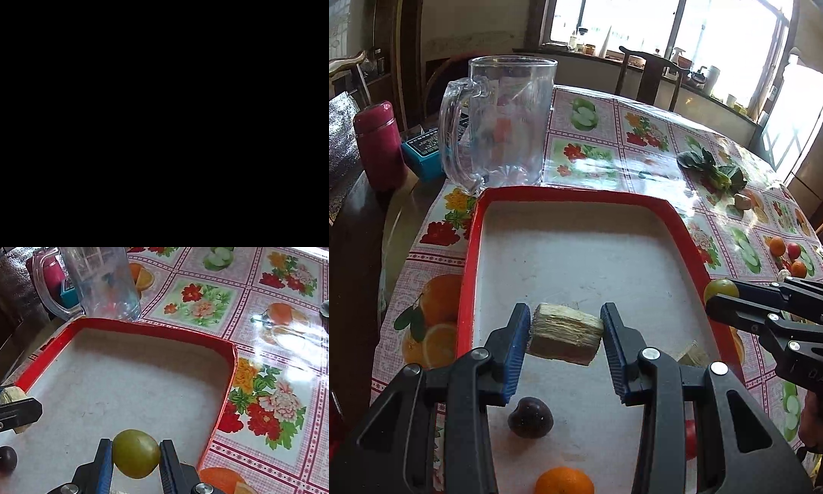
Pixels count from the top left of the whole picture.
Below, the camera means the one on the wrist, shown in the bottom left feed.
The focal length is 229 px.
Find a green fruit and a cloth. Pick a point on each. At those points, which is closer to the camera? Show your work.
Green fruit: pixel (136, 453), depth ≈ 10.9 cm
Cloth: pixel (295, 291), depth ≈ 25.5 cm
Comparison: 10.9 < 25.5
Closer to the camera: green fruit
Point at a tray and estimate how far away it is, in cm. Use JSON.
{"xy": [158, 334], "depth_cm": 24.3}
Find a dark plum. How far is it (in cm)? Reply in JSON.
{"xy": [4, 459], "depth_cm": 18.4}
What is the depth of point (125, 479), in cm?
17.1
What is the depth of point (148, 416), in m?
0.204
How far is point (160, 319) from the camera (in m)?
0.299
